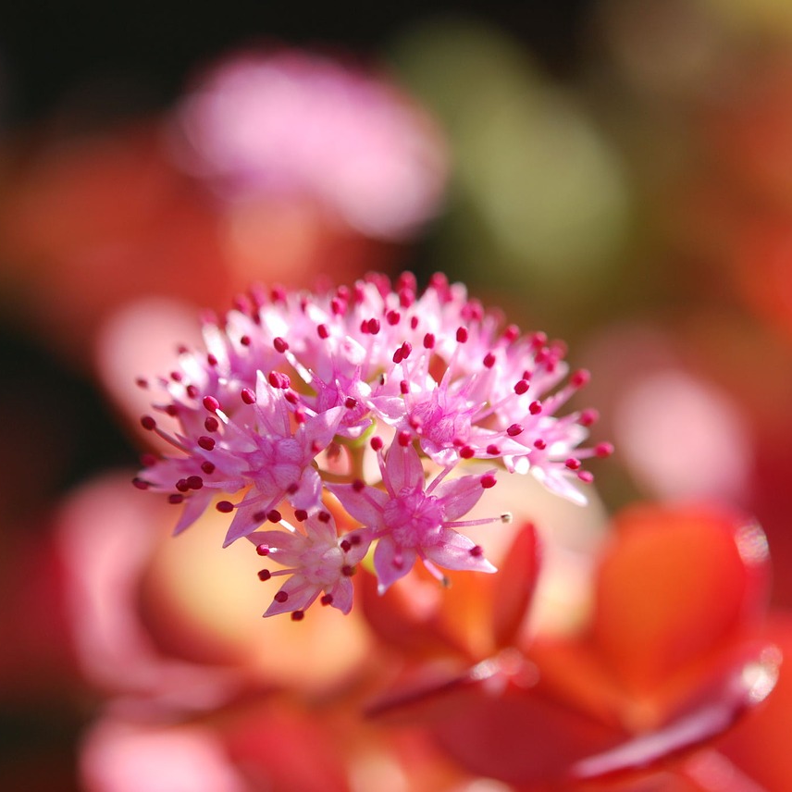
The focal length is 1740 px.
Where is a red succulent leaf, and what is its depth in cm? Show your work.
Position in the image: (690, 721)
Edges: (576, 778), (778, 669)
Size in pixels = √((778 - 576)² + (778 - 669)²) = 230 px
True size ≈ 1.6 cm
Distance = focal length × true size / size in pixels = 1740 × 1.6 / 230 = 12.1 cm
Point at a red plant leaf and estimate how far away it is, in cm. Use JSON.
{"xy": [516, 587], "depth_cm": 12.0}
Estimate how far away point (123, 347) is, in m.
0.178
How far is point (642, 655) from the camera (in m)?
0.133
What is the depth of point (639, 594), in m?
0.134
